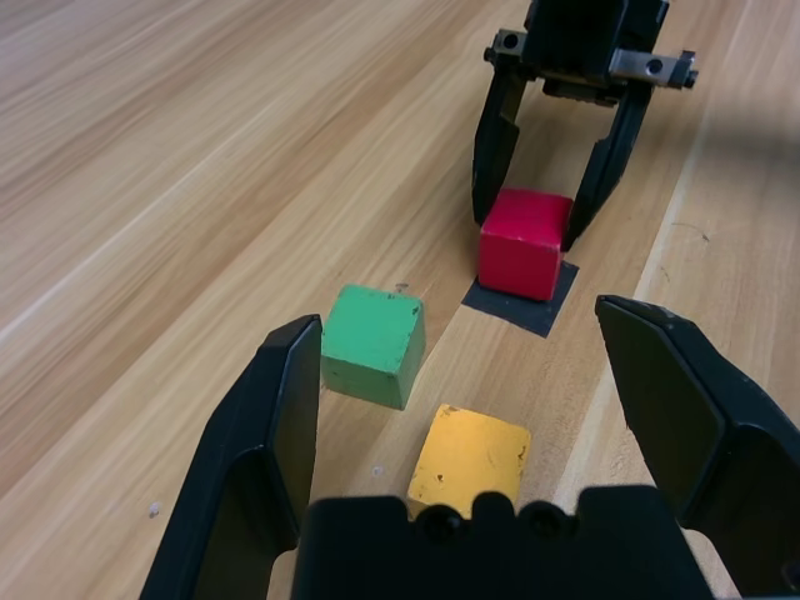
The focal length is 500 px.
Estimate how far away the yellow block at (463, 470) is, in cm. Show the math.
Real size ≈ 3.9 cm
Opposite edges: (418, 455), (519, 489)
Apparent size = √((519 - 418)² + (489 - 455)²) = 107 px
Depth = focal length · real size / apparent size = 500 · 3.9 / 107 = 18.2 cm
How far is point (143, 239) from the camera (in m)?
0.323
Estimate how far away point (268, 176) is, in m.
0.352
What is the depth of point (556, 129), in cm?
36.0
